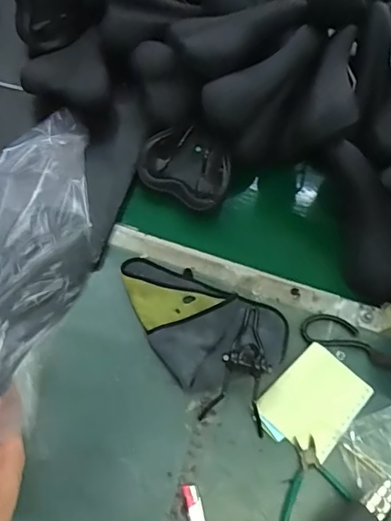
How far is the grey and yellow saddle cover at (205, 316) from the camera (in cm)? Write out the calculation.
Opposite edges: (120, 273), (287, 347)
True span ≈ 28.1 cm
Span in the image = √((287 - 120)² + (347 - 273)²) = 183 px
Focal length ≈ 460 px
Distance = focal length · true span / span in the image = 460 · 28.1 / 183 = 70.6 cm
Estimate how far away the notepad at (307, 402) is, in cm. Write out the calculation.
Opposite edges: (342, 362), (275, 441)
True span ≈ 15.3 cm
Span in the image = √((342 - 275)² + (441 - 362)²) = 104 px
Distance = focal length · true span / span in the image = 460 · 15.3 / 104 = 67.7 cm
